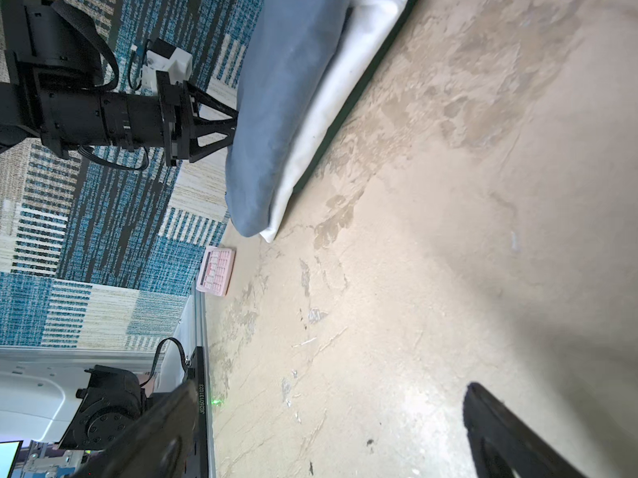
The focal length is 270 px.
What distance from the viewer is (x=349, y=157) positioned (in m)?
0.25

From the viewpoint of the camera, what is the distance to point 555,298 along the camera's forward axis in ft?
0.34

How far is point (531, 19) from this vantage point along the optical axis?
0.454 ft

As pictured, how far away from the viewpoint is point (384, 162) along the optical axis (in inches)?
8.22

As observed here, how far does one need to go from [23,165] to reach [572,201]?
2.273 feet

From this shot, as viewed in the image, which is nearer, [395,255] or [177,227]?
[395,255]

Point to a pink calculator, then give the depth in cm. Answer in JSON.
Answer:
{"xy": [216, 271], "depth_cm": 48.3}

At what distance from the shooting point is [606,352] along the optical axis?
9.0 centimetres

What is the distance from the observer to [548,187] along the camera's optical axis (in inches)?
4.55

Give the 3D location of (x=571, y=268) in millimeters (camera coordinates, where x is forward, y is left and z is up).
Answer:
(103, -99, -11)

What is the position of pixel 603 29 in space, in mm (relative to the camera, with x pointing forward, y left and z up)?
(111, -122, 84)

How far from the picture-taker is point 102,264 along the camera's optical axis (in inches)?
23.19

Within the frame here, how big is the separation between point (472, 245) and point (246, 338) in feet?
0.95

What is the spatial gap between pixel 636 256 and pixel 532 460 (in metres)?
0.08

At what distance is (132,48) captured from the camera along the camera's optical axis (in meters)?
0.44

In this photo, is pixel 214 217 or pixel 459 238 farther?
pixel 214 217

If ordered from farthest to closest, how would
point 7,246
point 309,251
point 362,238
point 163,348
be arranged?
point 163,348, point 7,246, point 309,251, point 362,238

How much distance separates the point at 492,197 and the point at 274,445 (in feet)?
0.83
